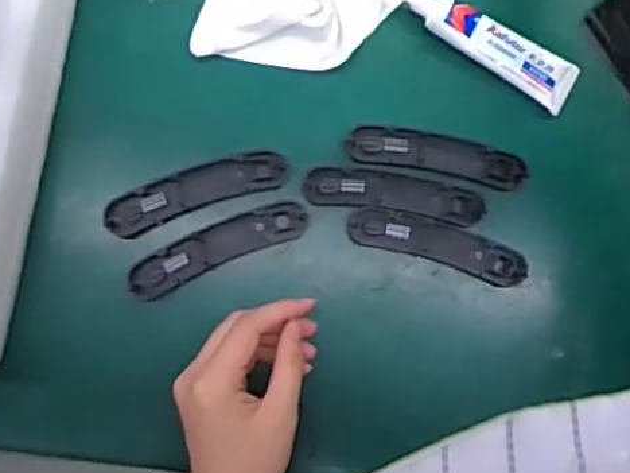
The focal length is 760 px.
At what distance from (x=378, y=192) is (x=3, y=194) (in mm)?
234

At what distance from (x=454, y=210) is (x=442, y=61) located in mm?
106

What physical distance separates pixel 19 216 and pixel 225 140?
5.48 inches

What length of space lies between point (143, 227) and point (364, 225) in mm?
148

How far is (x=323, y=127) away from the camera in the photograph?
0.526 meters

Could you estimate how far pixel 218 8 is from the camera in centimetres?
52.0

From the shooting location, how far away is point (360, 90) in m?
0.528

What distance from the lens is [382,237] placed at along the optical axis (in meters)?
0.516

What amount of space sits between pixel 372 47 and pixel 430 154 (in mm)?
84

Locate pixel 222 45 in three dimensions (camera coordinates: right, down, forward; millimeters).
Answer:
(-62, -129, 519)

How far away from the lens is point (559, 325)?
0.530 m

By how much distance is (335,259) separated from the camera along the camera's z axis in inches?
20.40

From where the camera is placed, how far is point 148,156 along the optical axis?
516 mm

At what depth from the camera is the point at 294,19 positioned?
51.8cm

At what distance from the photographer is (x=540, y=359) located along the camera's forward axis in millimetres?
522

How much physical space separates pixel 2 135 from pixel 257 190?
0.160 metres

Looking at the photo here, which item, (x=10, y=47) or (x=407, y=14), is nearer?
(x=10, y=47)

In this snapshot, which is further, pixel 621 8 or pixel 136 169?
pixel 136 169

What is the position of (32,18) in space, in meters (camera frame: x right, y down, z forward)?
(-0.168, -0.130, 0.465)

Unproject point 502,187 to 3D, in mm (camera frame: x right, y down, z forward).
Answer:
(130, -33, 517)

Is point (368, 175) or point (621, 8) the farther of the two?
point (368, 175)
